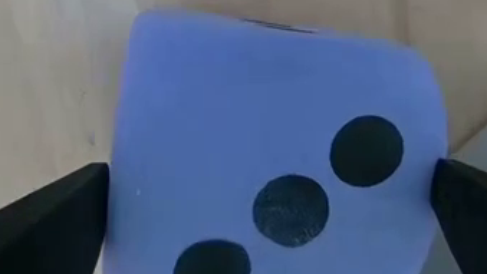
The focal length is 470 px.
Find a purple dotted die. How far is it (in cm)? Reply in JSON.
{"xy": [280, 145], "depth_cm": 10.2}
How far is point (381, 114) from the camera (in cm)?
10.3
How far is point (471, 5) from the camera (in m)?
0.173
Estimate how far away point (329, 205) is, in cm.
10.4
